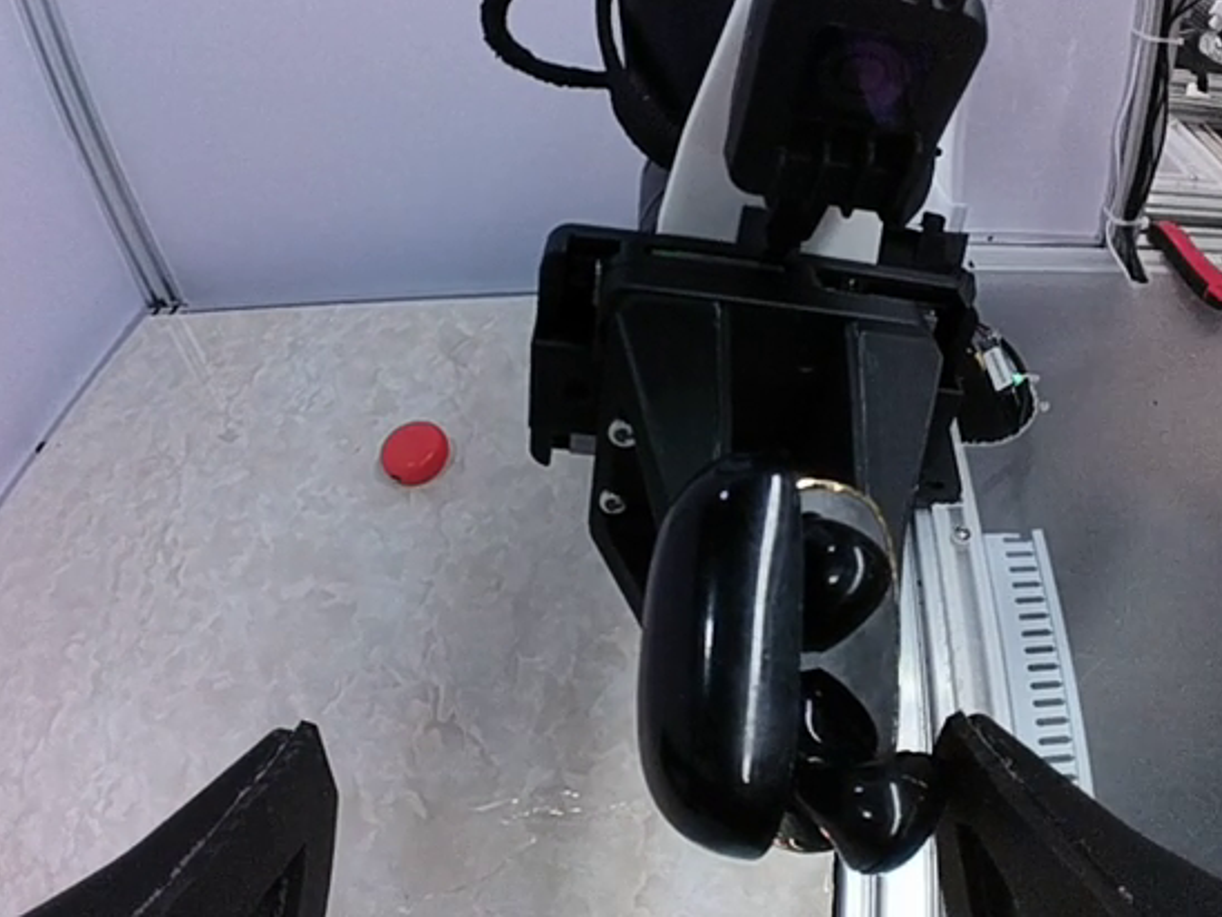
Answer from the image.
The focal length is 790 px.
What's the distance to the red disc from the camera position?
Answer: ~52.9 cm.
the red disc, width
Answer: ~4.6 cm.
